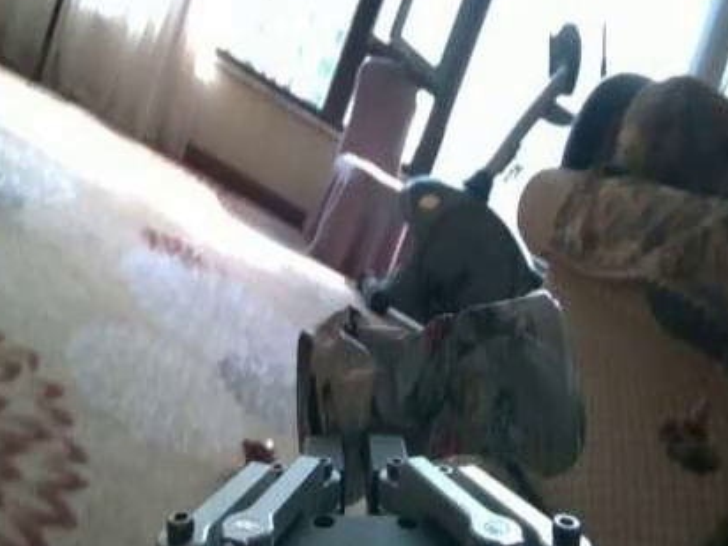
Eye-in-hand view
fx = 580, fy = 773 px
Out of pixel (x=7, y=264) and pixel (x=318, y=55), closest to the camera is pixel (x=7, y=264).
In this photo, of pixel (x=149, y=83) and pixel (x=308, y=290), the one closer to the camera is pixel (x=308, y=290).
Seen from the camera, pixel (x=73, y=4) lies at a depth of 2.85 m.
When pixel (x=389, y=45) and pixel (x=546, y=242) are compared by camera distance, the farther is pixel (x=389, y=45).
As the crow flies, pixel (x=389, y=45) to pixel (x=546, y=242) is 2.07 m.
